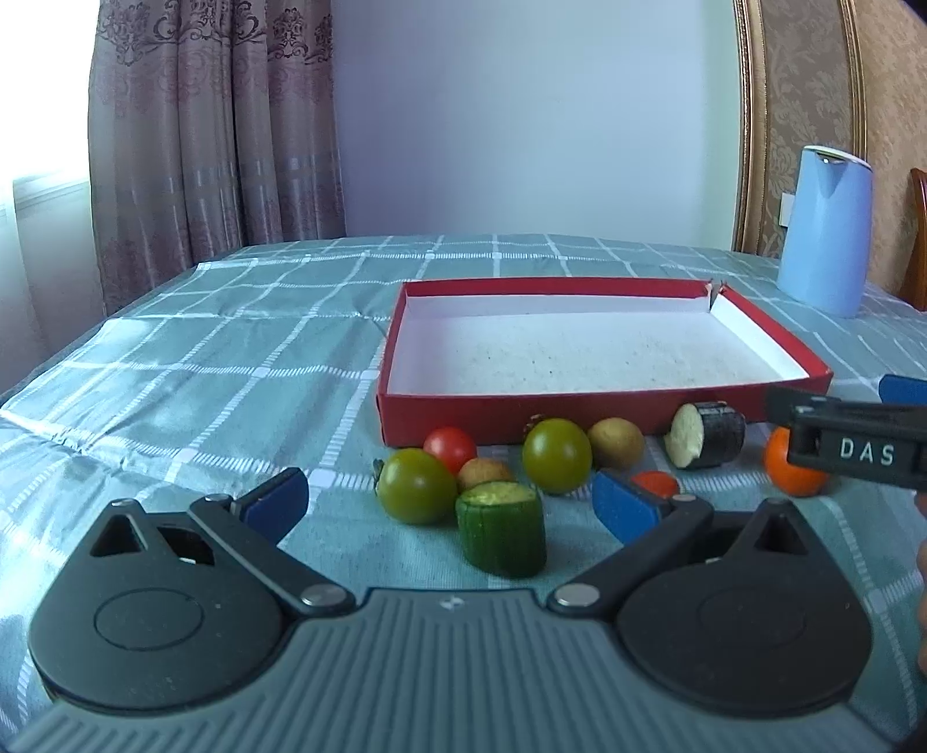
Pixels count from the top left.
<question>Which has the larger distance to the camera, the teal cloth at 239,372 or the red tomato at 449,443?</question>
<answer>the teal cloth</answer>
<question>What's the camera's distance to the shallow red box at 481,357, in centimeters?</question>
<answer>31.9 centimeters</answer>
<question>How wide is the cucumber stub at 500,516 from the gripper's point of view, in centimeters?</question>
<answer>3.1 centimeters</answer>
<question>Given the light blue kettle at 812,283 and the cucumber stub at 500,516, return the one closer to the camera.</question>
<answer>the cucumber stub</answer>
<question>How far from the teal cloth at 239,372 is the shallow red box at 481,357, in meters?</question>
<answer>0.188 meters</answer>
